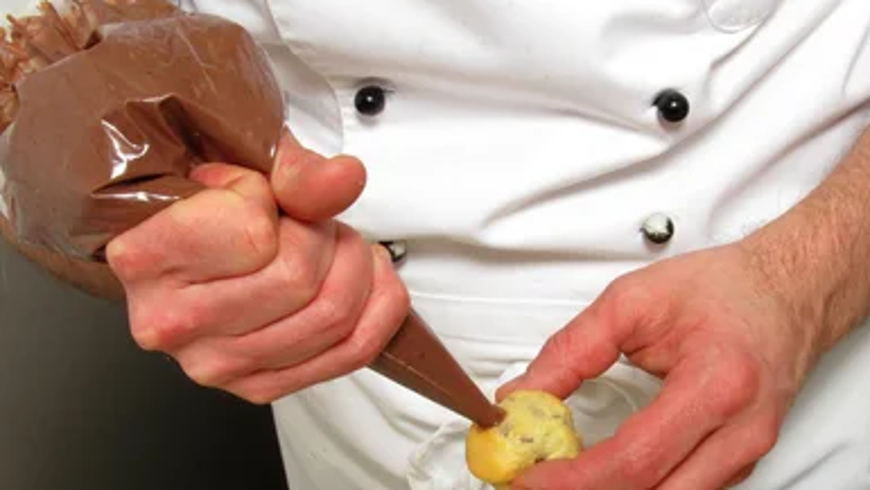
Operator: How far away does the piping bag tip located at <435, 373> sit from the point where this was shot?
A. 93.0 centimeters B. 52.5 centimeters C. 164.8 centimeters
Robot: A
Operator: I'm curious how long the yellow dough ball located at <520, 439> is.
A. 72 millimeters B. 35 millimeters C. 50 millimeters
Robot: C
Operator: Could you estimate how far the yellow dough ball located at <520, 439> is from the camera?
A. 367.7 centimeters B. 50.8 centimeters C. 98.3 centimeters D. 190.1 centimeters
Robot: C
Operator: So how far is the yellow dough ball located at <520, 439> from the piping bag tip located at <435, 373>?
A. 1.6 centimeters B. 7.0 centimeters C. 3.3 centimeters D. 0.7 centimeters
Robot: B
